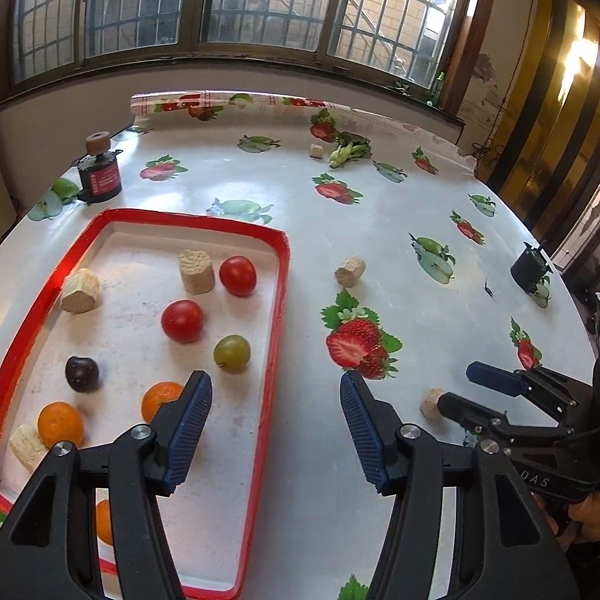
Q: The red-rimmed tray at (278,323) is where the dark plum has to end up. Which way does it move, left or right?
A: right
Q: Quick check: is the green fruit at (231,353) more than 0.04 meters wide? (yes/no)
A: no
Q: Would carrying the red label to the dark plum move it farther from the camera or closer to the camera?
A: closer
